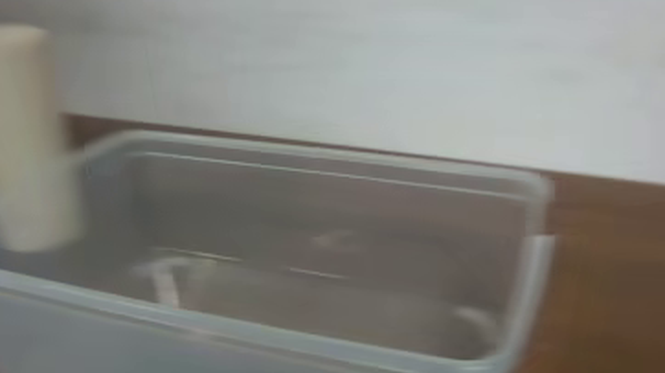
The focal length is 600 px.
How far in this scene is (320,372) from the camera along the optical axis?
0.24 meters

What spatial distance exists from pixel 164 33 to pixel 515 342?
62.5 cm

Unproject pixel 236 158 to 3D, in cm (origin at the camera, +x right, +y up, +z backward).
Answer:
(-6.9, 2.0, -44.3)

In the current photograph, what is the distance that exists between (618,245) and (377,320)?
21.2 centimetres

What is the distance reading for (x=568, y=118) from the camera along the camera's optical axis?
1.901 feet

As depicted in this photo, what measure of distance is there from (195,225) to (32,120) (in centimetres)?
14.5

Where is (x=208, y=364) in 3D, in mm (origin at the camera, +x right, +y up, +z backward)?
(-56, -81, -270)

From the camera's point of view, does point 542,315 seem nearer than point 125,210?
Yes

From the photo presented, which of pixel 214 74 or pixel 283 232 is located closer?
pixel 283 232

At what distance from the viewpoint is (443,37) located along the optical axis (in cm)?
59.9

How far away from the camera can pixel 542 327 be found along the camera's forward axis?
0.38 metres

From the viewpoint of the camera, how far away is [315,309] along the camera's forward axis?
415 mm

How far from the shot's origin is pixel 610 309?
15.30 inches

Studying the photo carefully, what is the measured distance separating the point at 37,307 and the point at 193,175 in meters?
0.18

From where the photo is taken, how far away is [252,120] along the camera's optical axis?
2.421 ft

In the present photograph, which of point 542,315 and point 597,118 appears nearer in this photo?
point 542,315

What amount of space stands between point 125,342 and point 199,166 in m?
0.19

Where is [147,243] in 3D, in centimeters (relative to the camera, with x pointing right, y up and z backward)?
(-14.7, -4.6, -48.6)

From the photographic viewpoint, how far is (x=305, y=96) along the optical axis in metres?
0.69

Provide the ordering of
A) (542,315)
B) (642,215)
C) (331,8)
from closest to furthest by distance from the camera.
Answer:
(542,315), (642,215), (331,8)

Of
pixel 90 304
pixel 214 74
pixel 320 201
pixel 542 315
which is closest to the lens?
pixel 90 304

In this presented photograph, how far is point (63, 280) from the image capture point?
0.41m

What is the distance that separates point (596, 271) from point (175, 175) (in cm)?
32.7
